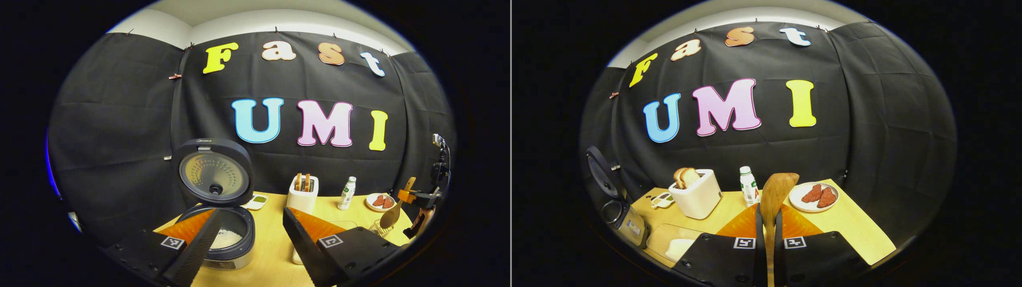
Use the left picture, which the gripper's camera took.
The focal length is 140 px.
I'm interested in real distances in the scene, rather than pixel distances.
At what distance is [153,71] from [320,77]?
1.144 m

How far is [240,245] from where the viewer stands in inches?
9.00

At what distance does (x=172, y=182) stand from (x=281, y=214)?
841 mm

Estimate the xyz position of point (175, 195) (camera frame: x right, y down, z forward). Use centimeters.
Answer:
(-64.5, 47.5, 89.1)

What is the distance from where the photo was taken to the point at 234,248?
216mm

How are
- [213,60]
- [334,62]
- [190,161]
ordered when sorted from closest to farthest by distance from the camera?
[190,161] < [334,62] < [213,60]

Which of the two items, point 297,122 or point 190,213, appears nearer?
point 190,213

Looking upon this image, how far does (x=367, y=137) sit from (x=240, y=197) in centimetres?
82.8

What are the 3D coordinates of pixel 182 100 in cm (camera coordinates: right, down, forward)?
(-56.1, -38.4, 91.3)

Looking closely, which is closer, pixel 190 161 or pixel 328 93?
pixel 190 161

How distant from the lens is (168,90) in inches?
32.76

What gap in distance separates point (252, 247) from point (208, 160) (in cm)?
27.5

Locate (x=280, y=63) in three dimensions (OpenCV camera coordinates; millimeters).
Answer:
(171, -597, 746)

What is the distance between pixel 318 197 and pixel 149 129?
119.1 centimetres

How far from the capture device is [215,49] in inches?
32.17

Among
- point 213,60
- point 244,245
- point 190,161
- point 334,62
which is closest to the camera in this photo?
point 244,245

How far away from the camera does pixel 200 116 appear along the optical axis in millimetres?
892

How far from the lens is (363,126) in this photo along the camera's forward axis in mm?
645

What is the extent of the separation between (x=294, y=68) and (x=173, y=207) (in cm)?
146.4

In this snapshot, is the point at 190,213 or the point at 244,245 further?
the point at 190,213

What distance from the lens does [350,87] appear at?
643 mm

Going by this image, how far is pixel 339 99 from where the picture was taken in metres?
0.680

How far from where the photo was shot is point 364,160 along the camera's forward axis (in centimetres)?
65.4
